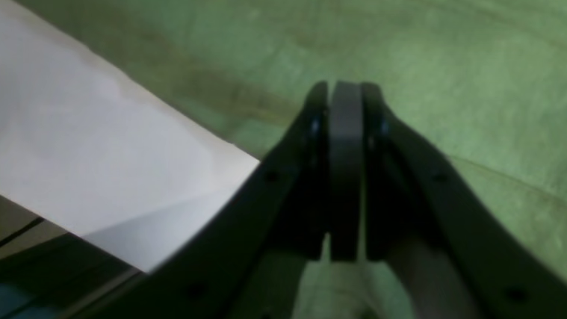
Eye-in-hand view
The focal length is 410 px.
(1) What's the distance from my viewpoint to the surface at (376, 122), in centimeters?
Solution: 9.5cm
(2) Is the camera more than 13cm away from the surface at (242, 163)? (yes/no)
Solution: yes
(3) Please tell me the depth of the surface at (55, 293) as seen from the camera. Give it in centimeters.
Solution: 27.7cm
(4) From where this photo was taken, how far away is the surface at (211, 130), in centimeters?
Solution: 19.4cm
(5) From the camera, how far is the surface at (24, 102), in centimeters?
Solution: 21.9cm
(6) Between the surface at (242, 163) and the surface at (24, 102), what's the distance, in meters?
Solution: 0.111m
